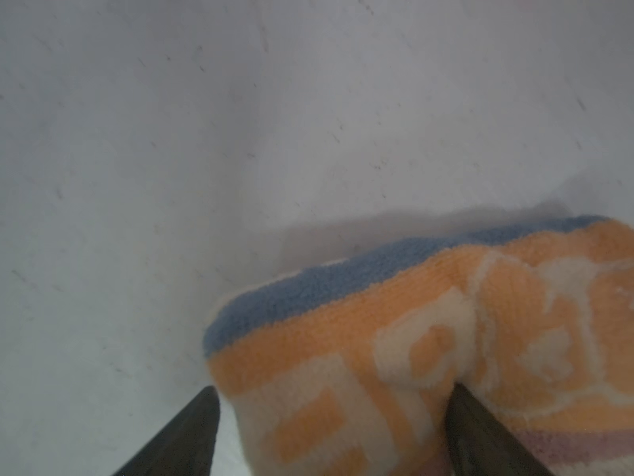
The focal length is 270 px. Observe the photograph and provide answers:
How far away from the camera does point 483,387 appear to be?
8.7 centimetres

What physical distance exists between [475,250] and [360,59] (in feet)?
0.241

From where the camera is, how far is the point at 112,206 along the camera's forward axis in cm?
9.9

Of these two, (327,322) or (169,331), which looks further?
(169,331)

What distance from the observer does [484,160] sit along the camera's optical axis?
103 millimetres

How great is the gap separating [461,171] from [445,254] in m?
0.036

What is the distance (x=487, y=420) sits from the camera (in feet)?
0.245

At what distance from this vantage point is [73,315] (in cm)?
10.0

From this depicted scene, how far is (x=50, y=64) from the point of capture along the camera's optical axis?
9.4 cm

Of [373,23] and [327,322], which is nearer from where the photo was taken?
[327,322]

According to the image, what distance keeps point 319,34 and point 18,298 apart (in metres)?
0.152

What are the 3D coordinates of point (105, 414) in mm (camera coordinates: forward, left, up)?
(104, 88, -68)

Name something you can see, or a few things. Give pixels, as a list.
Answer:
- folded towel [453,309]

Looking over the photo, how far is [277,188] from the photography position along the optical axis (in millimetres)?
102

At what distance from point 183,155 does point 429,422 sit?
120 mm

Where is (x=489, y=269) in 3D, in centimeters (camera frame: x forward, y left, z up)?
(8.3, -5.1, -0.9)

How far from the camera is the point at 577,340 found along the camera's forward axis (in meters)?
0.084
